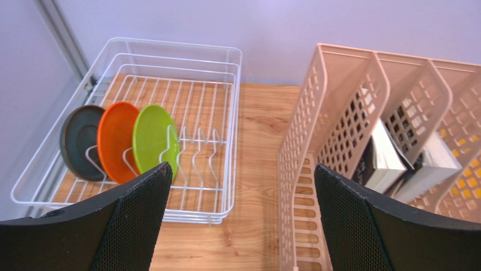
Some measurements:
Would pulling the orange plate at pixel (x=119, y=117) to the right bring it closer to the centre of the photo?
Yes.
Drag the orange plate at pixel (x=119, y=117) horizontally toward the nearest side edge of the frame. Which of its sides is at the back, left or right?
Right.
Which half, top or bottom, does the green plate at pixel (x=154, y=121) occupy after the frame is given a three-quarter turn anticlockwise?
Top.
